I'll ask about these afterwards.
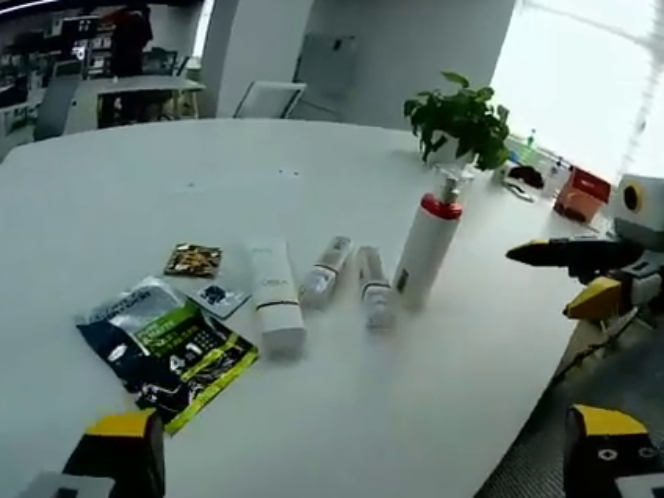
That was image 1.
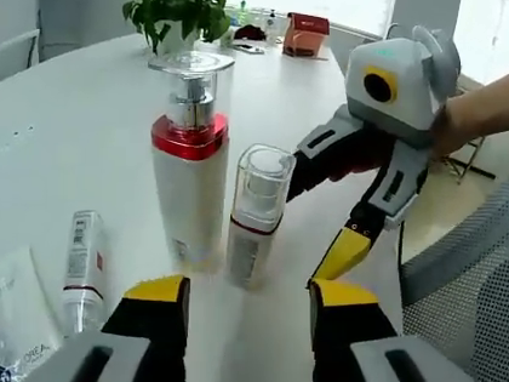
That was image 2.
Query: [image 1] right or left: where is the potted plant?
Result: right
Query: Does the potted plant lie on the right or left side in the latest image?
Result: left
